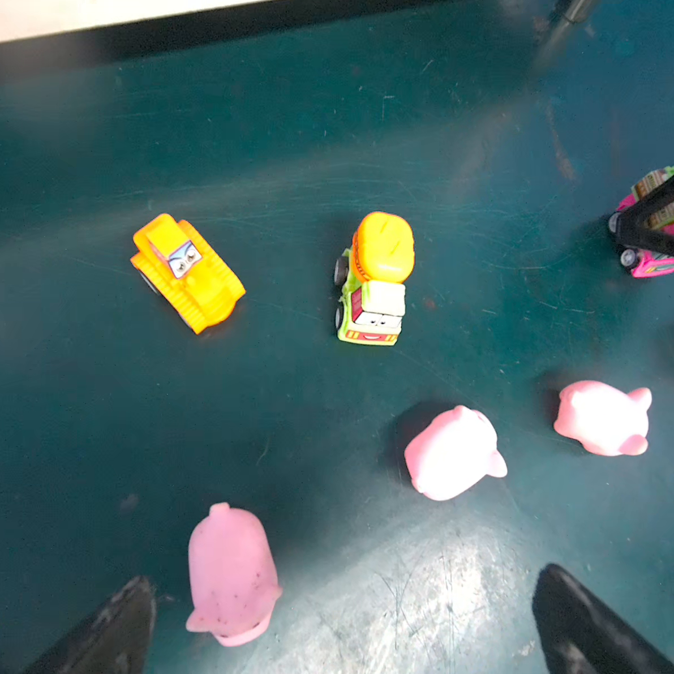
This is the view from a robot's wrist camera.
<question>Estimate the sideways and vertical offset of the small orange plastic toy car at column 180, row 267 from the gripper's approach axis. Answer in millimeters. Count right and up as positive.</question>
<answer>(-62, 53)</answer>
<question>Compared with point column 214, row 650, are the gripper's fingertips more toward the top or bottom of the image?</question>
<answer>top</answer>
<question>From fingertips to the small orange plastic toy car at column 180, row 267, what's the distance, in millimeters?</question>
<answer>123</answer>
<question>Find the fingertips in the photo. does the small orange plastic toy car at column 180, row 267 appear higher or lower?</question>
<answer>higher</answer>
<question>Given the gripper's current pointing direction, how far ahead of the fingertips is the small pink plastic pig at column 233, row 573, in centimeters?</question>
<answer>3.1</answer>
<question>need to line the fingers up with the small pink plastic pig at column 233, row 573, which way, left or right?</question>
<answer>left</answer>
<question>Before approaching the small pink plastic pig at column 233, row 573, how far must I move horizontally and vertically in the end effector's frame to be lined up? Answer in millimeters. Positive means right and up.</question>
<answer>(-38, -35)</answer>
